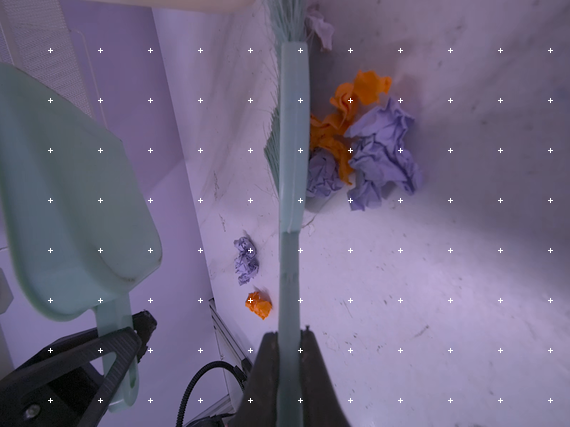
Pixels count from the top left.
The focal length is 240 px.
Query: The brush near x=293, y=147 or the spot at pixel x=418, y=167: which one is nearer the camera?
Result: The brush near x=293, y=147
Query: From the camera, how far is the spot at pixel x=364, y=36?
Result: 117 mm
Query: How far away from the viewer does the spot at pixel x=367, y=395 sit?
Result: 184 mm
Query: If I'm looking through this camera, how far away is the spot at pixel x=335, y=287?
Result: 185 mm
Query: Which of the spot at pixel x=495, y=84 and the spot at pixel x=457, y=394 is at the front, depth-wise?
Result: The spot at pixel x=495, y=84
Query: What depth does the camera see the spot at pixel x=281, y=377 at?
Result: 78 mm
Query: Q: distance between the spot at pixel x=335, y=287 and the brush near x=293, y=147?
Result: 131 mm
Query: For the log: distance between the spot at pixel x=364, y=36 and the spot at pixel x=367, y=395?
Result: 222 mm
